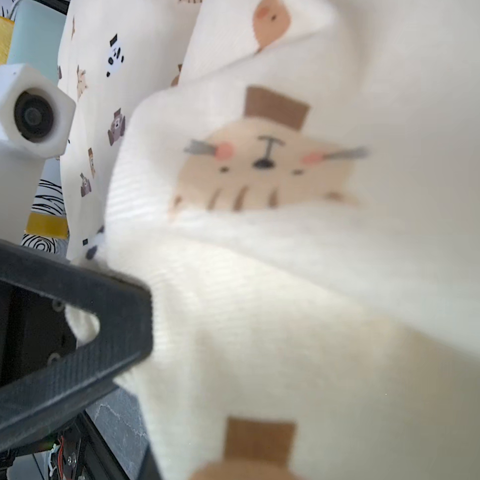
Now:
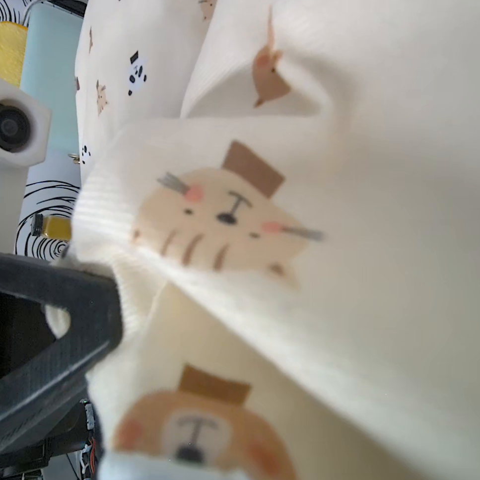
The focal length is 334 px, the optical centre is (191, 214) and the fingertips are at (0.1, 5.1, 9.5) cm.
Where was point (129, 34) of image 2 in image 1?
[108, 18]
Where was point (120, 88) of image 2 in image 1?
[99, 71]
